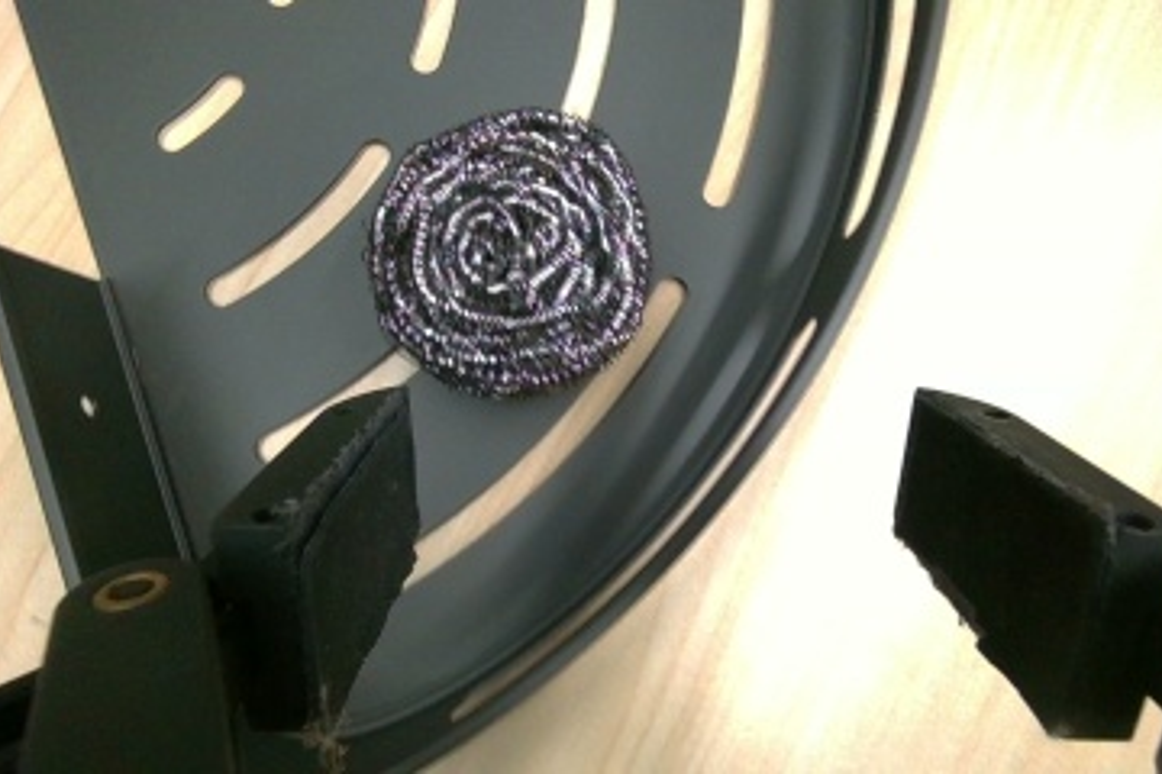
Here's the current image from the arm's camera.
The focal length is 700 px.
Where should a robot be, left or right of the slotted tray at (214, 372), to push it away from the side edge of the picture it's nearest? left
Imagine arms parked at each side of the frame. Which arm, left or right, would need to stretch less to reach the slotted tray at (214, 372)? left
